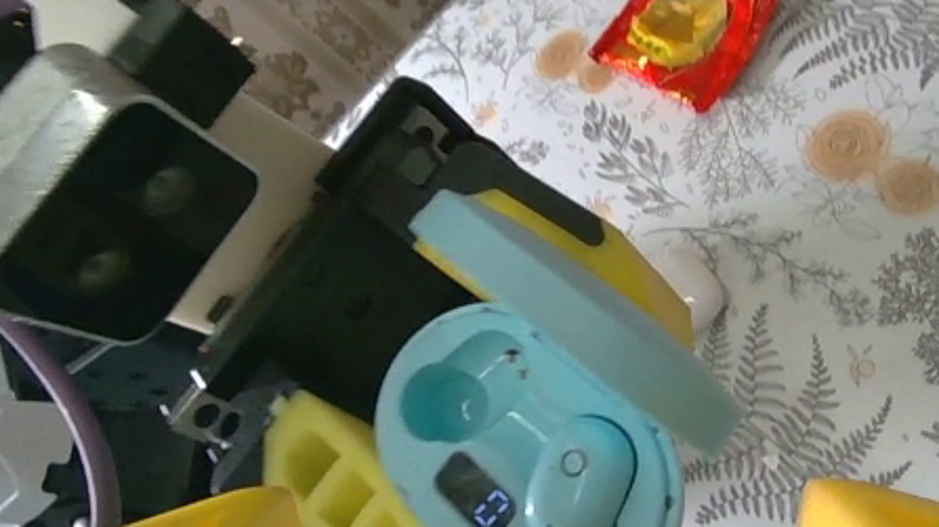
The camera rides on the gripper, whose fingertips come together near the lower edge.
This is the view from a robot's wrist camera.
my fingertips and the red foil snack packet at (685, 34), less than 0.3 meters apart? No
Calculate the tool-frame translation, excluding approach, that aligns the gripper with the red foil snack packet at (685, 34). 0.089 meters to the right and 0.039 meters down
